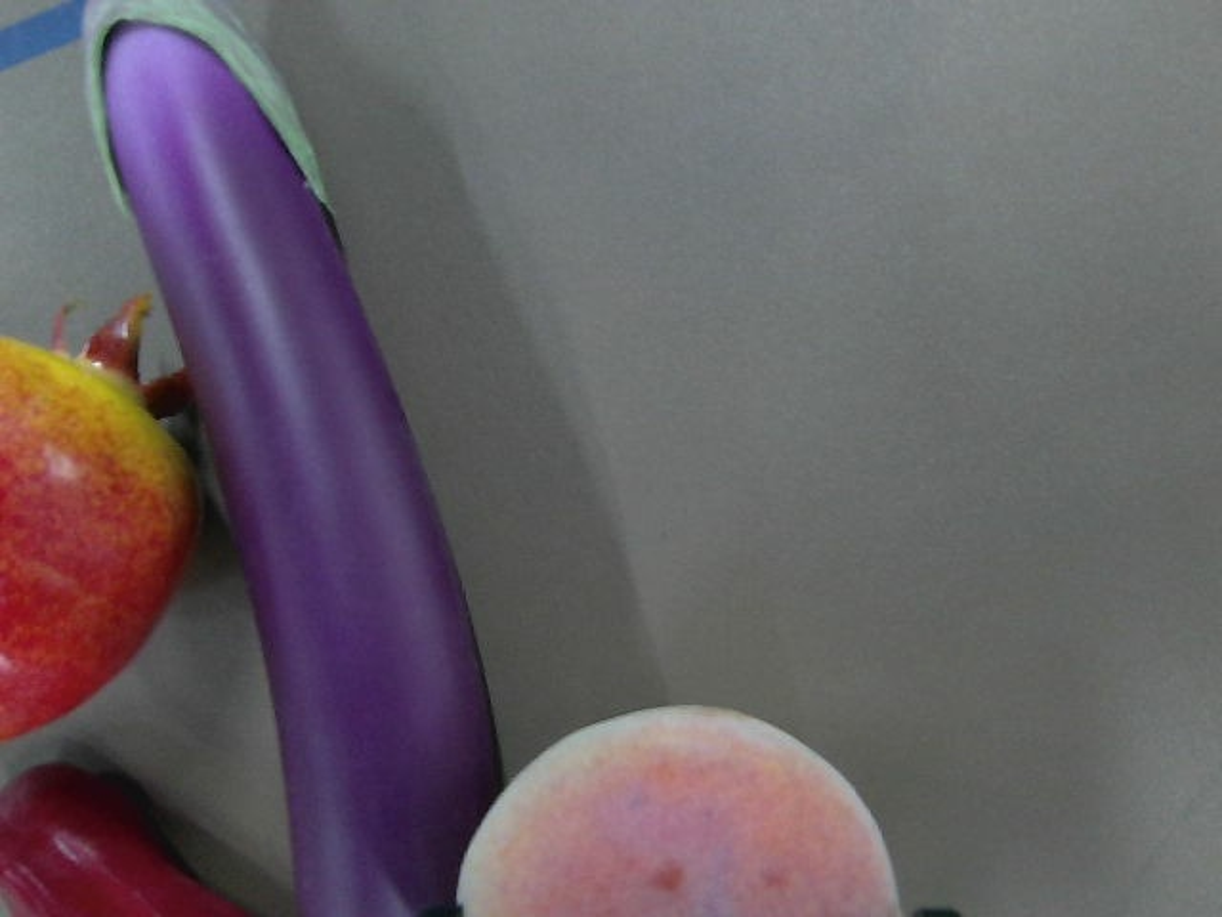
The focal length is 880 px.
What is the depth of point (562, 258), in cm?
19.4
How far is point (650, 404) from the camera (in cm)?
19.1
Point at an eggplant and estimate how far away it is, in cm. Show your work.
Location: (367, 635)
Endpoints: (220, 480), (408, 431)
Apparent size = sqrt((408 - 220)**2 + (480 - 431)**2) = 194 px
Real size ~ 3.8 cm
Depth = focal length * real size / apparent size = 880 * 3.8 / 194 = 17.2 cm
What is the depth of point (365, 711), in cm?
16.5
